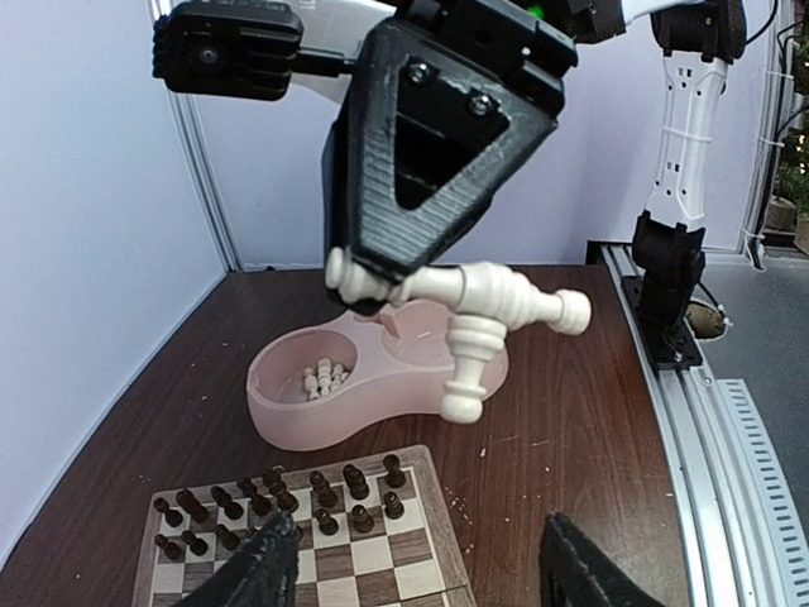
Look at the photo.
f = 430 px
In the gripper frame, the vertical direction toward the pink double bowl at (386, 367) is down.
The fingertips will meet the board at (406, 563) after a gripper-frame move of 1.0 cm left, 20.3 cm down and 12.1 cm forward.
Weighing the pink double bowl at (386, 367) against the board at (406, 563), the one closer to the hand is the board.
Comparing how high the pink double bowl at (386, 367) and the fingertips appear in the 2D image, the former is higher.
